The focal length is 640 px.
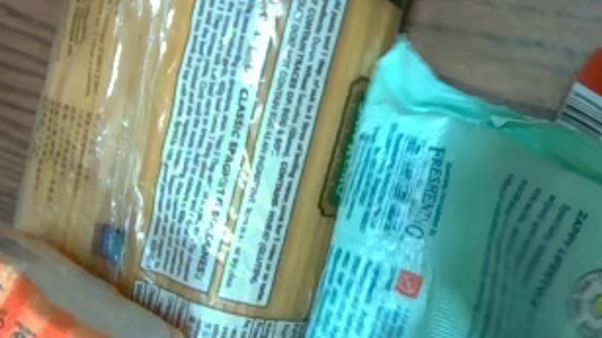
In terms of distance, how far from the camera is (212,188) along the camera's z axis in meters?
0.149

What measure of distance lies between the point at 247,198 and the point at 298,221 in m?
0.013

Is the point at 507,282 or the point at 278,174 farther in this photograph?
the point at 278,174

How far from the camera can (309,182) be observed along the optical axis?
0.148m

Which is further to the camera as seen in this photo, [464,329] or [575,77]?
[575,77]

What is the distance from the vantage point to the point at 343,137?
0.150m

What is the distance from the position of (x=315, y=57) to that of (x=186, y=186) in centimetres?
4.1

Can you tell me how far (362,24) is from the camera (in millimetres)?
147

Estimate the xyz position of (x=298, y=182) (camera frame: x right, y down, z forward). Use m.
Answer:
(0.000, 0.003, 0.147)

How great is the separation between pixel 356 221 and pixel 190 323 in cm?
4.5

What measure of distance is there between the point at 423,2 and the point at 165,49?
6.4cm

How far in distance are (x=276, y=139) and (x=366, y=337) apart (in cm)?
4.8

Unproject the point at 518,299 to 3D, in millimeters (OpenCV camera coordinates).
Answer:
(41, 25, 114)

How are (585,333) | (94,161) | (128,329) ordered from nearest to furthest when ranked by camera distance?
(585,333) → (128,329) → (94,161)

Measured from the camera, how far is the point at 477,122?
0.131 metres

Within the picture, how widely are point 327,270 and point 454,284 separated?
0.113 feet

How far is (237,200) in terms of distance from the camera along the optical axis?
14.7cm

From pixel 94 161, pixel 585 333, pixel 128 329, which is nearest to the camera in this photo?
pixel 585 333

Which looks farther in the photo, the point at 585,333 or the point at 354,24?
the point at 354,24

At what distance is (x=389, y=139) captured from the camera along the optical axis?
0.476 ft

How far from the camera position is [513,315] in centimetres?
11.5

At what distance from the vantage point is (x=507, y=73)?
0.510 ft

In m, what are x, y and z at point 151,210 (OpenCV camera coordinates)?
(-0.034, 0.010, 0.154)
